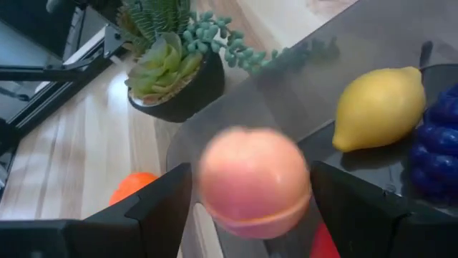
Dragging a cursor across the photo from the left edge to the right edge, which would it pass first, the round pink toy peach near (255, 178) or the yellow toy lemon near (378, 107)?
the round pink toy peach
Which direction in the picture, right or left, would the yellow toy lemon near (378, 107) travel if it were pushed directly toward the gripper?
left
